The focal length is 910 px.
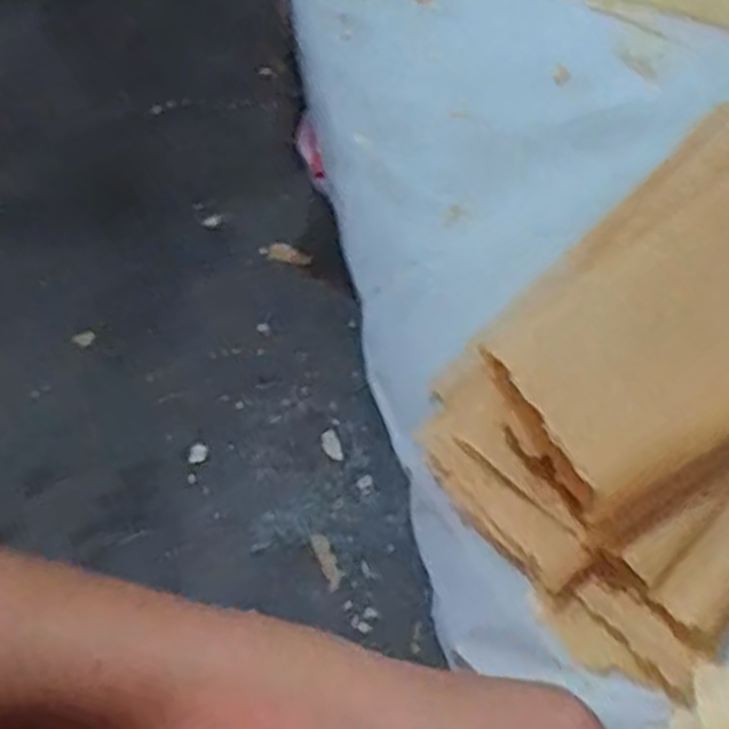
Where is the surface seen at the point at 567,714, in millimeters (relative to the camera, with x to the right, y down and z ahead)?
(73, 123, 338)

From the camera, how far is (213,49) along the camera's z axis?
1233mm

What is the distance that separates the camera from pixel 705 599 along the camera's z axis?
1.462ft

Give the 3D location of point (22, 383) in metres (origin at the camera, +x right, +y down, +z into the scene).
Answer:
(-0.450, 0.021, 1.254)

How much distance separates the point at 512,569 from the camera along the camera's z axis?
0.498m

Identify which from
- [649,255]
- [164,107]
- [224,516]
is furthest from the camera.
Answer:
[164,107]

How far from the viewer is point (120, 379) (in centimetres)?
121.5

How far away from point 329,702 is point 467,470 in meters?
0.180

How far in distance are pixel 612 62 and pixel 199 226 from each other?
80.2 cm

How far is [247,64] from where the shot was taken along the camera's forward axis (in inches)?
49.47

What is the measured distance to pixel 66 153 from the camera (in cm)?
132.9

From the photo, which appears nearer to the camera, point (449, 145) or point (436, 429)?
point (436, 429)

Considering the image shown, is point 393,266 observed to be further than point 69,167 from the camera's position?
No

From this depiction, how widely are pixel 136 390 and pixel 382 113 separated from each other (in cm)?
68.2

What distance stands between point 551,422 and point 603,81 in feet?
0.929

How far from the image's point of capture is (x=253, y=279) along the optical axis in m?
1.244

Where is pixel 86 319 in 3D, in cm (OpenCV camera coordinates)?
(-37.2, -6.4, 125.7)

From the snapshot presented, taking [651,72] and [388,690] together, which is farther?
[651,72]

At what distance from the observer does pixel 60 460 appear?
3.819 feet

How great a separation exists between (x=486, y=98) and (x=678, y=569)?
1.075ft

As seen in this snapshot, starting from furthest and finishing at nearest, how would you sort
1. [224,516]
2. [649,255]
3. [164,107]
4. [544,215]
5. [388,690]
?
1. [164,107]
2. [224,516]
3. [544,215]
4. [649,255]
5. [388,690]

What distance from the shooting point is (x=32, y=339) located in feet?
4.136
